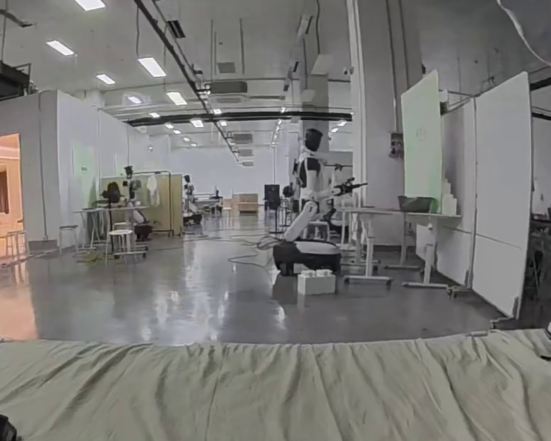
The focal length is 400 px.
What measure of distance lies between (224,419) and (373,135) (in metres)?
5.619

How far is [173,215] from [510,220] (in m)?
5.271

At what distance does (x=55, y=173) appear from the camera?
6.122 meters

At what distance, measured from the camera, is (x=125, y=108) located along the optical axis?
7207 millimetres

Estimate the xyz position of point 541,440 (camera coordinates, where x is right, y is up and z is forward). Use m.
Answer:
(0.460, -0.330, 0.509)

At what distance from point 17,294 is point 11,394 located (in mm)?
3677

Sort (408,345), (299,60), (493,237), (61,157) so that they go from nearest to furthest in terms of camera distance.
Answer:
(408,345), (493,237), (61,157), (299,60)

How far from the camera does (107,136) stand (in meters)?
7.156

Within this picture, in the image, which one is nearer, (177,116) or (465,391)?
(465,391)

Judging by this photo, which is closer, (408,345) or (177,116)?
(408,345)

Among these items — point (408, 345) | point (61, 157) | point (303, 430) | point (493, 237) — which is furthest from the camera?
point (61, 157)

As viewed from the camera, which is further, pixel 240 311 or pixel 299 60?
pixel 299 60

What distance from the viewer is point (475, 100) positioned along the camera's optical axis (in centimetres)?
331.1

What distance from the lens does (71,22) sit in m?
5.877

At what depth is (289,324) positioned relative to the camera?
8.878 feet

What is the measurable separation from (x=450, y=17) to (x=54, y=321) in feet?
24.224

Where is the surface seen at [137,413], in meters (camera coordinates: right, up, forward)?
(-0.234, -0.328, 0.602)

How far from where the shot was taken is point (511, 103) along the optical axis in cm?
263.6

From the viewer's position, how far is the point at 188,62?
7403mm

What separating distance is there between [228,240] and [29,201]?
11.731 feet

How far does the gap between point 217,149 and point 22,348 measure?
251.46 inches

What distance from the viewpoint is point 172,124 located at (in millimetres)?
7032

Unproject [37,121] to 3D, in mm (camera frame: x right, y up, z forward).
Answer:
(-4028, 1900, 6102)
